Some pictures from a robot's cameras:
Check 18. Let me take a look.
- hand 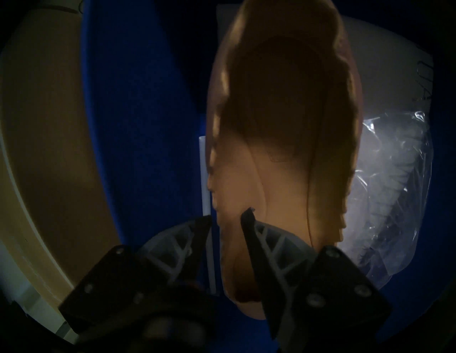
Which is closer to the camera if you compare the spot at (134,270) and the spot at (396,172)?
The spot at (134,270)
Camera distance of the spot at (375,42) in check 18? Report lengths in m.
0.082 meters
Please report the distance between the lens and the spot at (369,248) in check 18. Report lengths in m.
0.130 meters
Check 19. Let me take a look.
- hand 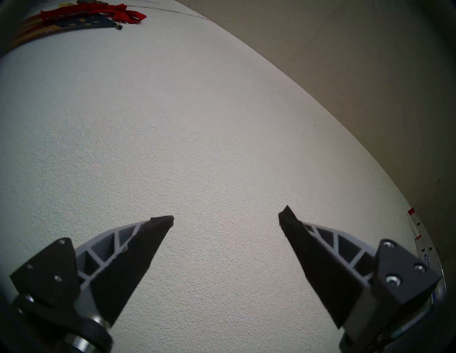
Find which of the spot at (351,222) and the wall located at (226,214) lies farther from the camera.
The spot at (351,222)
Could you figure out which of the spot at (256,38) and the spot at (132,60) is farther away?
The spot at (256,38)
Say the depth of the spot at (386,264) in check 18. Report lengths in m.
0.125 meters
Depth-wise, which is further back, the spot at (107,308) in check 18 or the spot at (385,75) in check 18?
The spot at (385,75) in check 18
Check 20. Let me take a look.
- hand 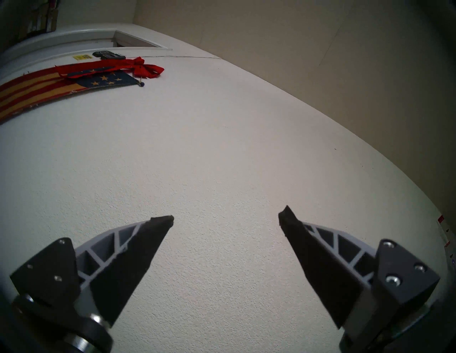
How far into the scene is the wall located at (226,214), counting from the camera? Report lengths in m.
0.416 meters
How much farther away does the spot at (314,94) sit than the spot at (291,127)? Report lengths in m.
0.541 meters
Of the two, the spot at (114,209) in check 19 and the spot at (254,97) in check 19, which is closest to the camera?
The spot at (114,209) in check 19
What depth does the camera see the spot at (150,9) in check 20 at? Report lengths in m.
1.886 meters
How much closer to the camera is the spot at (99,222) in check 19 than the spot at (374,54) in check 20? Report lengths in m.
0.887 meters
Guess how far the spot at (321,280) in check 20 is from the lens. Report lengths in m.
0.067 meters
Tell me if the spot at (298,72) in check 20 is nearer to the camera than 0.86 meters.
No
